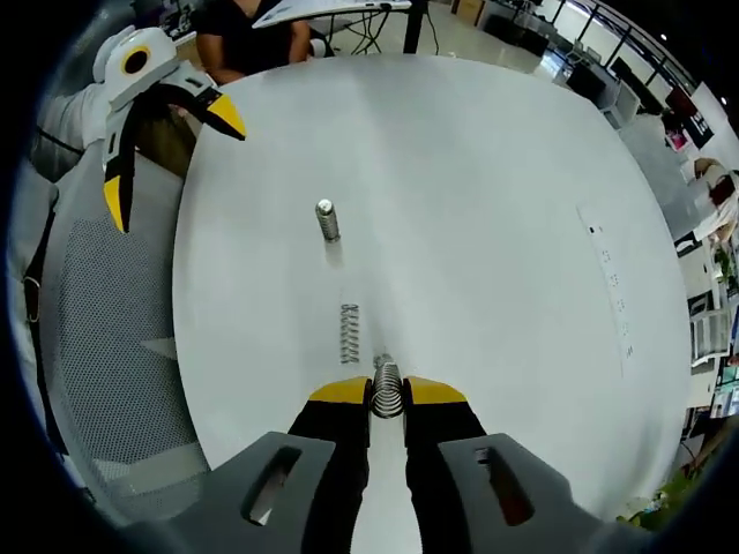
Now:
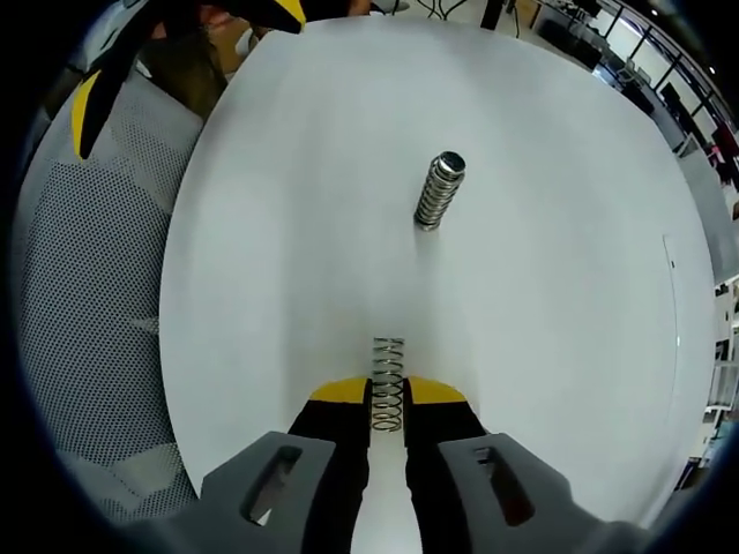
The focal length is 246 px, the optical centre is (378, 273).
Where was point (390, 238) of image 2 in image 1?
[313, 250]
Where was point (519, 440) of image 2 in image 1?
[424, 375]
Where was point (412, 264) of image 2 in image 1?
[327, 264]
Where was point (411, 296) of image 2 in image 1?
[328, 282]
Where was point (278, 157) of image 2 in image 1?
[242, 207]
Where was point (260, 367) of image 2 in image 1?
[246, 338]
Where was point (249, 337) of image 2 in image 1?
[238, 321]
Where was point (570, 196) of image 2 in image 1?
[453, 195]
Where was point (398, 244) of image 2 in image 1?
[318, 253]
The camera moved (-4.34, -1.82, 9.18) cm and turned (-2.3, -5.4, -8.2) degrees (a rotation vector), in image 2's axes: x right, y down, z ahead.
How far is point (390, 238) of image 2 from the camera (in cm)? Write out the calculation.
Same point in image 1: (313, 250)
Lens distortion: small
Corrected for the turn = (313, 250) rotated by (2.3, 5.4, 8.2) degrees = (341, 233)
Disparity in x = 341 - 390 = -49 px
Pixels from centre = 341 - 378 = -37 px
Depth = (focal length * move right - pixels from centre * move ahead) / disparity = (246 * (-4.34) - (-37) * 9.18) / (-49) = (-1067.64 - (-339.66)) / (-49) = -727.98 / (-49) = 14.9 cm
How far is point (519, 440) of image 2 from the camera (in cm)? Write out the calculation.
Same point in image 1: (424, 375)
Lens distortion: too large to triangulate
Depth by eye ≈ 11.1 cm
